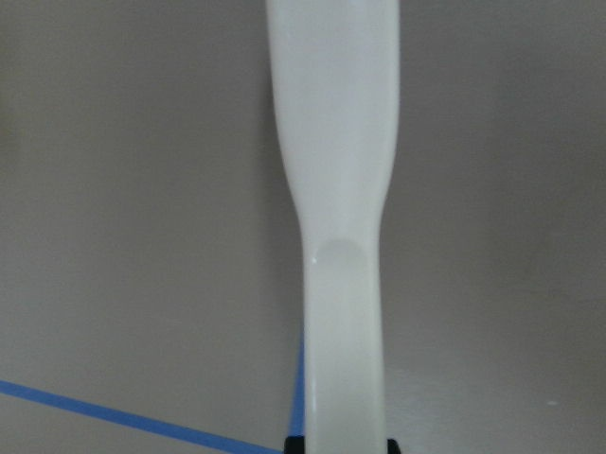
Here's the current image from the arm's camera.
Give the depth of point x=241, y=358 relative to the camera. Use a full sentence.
Point x=241, y=358 lies at roughly 28.6 centimetres from the camera.
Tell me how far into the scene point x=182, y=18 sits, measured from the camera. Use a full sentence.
Looking through the camera, point x=182, y=18 is about 26.3 centimetres away.
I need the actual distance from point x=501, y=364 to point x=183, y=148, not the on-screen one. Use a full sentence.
A string stretched from point x=501, y=364 to point x=183, y=148 would measure 23.4 centimetres.
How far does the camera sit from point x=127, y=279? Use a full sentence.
The image puts point x=127, y=279 at a depth of 29.3 centimetres.
